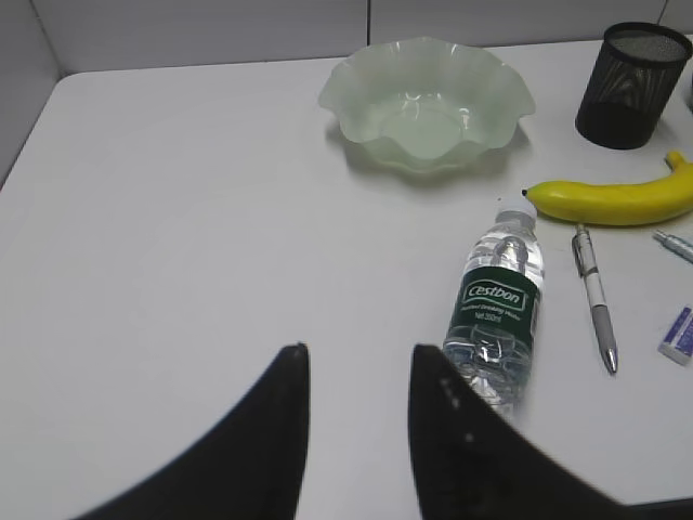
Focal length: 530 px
- How far is the silver pen at (x=583, y=251) from where the picture was taken?
- 46.4 centimeters.
- how much to nudge the hand left or right for the banana at (x=610, y=205)
- Right 22.7 centimeters.
- How far past the fingertips, in the pointing direction, is the banana at (x=610, y=205)?
- 35.4 centimeters.
- What is the depth gap between the gripper fingertips and the blue-and-white eraser at (x=677, y=346), along the approach direction only?
- 23.9 centimeters.
- Which side of the fingers is the blue-and-white eraser at (x=677, y=346) on, and how far over?
- Right 23.6 centimeters.
